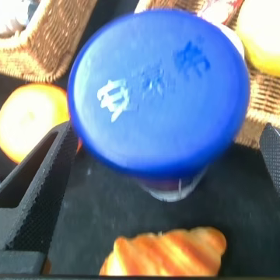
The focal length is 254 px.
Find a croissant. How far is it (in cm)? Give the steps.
Location: (167, 253)
Opposite edges: (111, 251), (225, 251)
Size in the image = 225 - 111 = 114 px
Real size: about 9.1 cm
Depth = focal length * real size / size in the image = 254 * 9.1 / 114 = 20.3 cm
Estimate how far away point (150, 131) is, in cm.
8.5
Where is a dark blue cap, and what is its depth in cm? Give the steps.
Location: (159, 89)
Opposite edges: (110, 166), (205, 21)
Size in the image = sqrt((205 - 110)^2 + (166 - 21)^2) = 173 px
Real size: about 6.3 cm
Depth = focal length * real size / size in the image = 254 * 6.3 / 173 = 9.2 cm
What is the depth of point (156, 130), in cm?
8.5
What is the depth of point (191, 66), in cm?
8.8
